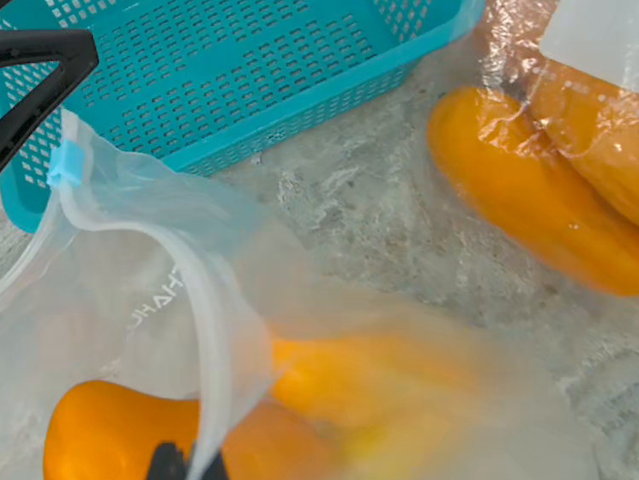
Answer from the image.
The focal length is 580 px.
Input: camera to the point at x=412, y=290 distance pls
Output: 452 millimetres
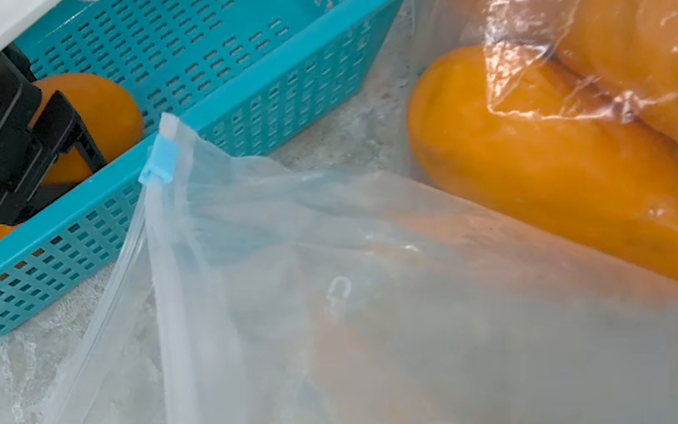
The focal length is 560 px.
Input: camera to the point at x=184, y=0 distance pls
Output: 418 millimetres
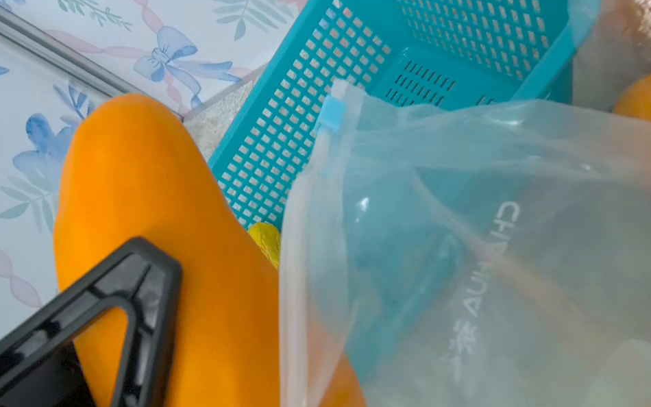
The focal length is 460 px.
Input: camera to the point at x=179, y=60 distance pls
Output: 726 millimetres
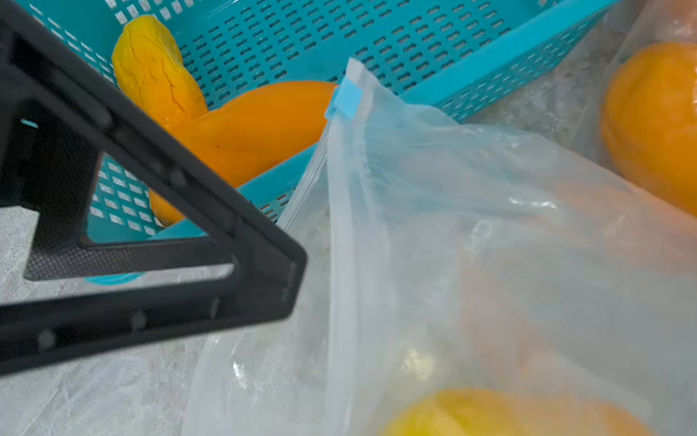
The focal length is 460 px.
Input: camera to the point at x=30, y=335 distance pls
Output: 76 millimetres
